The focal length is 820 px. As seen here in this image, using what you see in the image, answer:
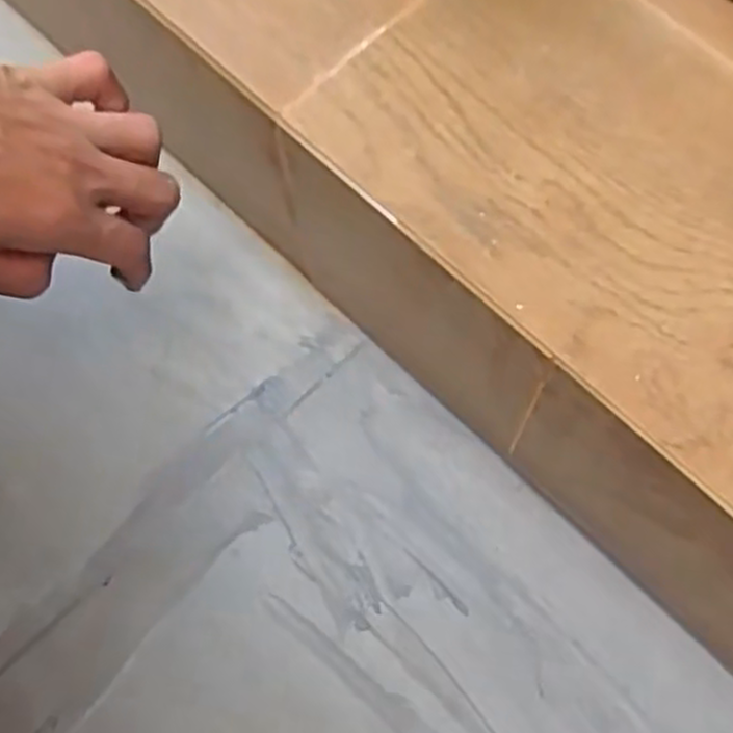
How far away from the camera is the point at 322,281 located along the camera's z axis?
470 mm

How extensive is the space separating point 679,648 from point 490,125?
0.27 meters

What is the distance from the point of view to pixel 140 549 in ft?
1.41

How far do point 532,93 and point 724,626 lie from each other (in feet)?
0.82

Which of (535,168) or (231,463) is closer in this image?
(535,168)

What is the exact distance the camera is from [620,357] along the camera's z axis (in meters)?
0.30

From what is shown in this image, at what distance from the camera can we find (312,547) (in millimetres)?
426

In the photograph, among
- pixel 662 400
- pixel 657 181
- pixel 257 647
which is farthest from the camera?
pixel 257 647

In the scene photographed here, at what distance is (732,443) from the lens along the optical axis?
283 mm

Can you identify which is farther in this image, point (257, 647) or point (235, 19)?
point (257, 647)

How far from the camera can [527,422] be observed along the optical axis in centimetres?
36.3

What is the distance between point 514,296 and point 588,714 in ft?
0.73

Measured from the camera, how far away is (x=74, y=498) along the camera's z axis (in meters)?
0.44

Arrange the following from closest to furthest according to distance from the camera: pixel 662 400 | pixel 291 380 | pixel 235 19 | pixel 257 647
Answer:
1. pixel 662 400
2. pixel 235 19
3. pixel 257 647
4. pixel 291 380

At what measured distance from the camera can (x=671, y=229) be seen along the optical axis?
1.039ft

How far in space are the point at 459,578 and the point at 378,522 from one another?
0.167ft

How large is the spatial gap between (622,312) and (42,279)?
0.825ft

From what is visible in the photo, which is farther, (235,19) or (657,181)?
(235,19)

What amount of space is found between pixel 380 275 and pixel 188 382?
139 mm

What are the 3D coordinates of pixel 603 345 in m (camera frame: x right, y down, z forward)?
(0.088, -0.006, 0.300)

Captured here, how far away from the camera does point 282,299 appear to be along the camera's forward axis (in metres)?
0.48

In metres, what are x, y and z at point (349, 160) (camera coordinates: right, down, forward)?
(-0.006, -0.080, 0.333)

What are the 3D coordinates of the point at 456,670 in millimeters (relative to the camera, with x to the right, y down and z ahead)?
(46, 154, 401)
